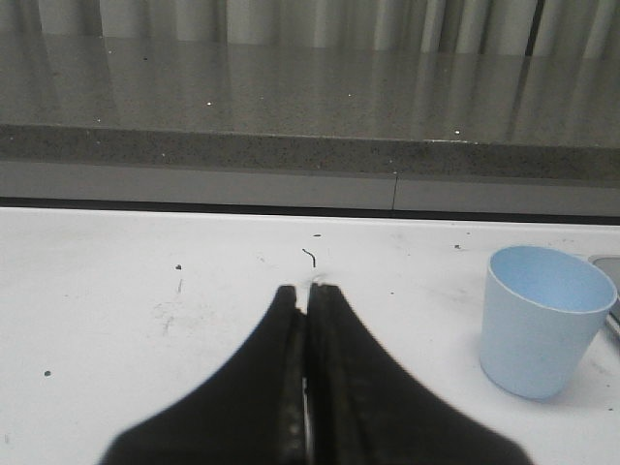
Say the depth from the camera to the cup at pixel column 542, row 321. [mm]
About 287 mm
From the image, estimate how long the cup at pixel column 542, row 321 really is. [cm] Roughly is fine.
About 10 cm
